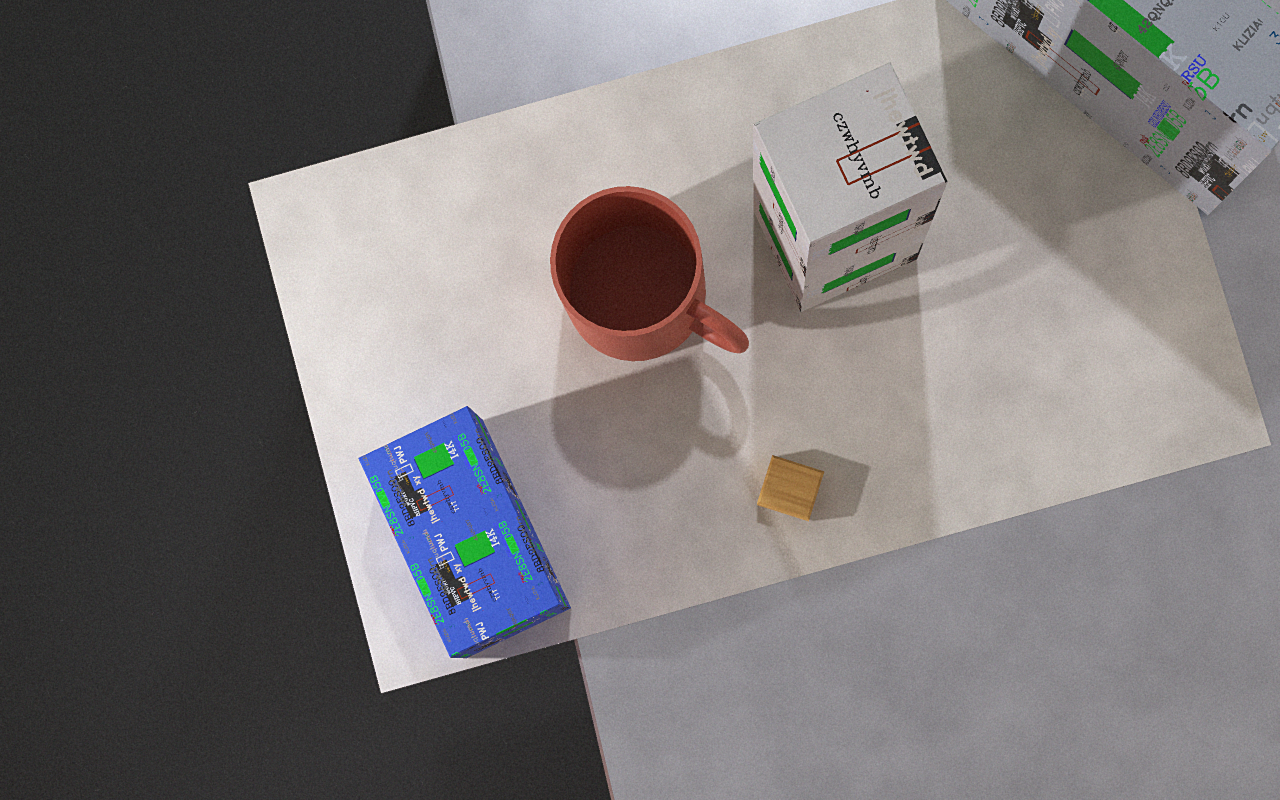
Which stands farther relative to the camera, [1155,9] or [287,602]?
[287,602]

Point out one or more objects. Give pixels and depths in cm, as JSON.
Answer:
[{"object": "mug", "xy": [635, 276], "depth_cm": 139.3}]

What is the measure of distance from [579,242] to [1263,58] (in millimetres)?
394

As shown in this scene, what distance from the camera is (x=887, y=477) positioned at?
1.377 m

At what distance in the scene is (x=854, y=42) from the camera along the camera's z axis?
140.7cm

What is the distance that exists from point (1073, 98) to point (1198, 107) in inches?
6.01

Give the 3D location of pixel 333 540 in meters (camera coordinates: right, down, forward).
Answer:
(-0.302, 0.138, 2.331)

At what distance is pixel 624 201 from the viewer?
4.341 ft

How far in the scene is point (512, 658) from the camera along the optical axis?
2309 millimetres

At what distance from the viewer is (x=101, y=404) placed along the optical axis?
2.357 meters

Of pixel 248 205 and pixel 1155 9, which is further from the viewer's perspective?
pixel 248 205

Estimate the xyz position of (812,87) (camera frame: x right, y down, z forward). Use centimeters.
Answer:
(10.2, -18.5, 140.5)

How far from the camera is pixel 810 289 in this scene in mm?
1318

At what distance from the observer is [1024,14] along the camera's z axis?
4.332 ft

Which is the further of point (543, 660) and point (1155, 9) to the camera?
point (543, 660)

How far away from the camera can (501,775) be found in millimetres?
2297

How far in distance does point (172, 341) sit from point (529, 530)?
1110mm

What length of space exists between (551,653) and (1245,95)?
1.228 metres
